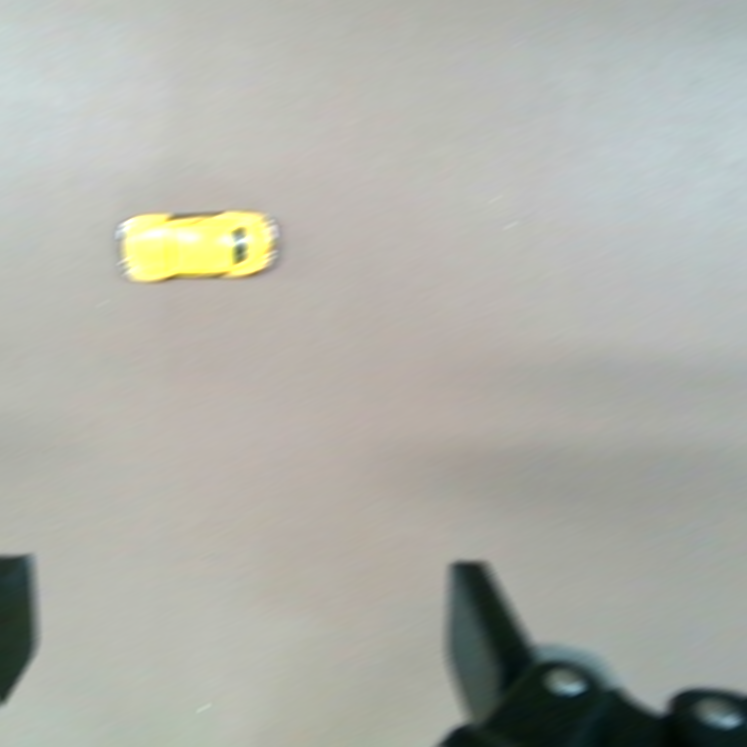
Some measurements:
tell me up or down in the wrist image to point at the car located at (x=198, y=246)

up

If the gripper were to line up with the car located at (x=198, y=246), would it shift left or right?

left

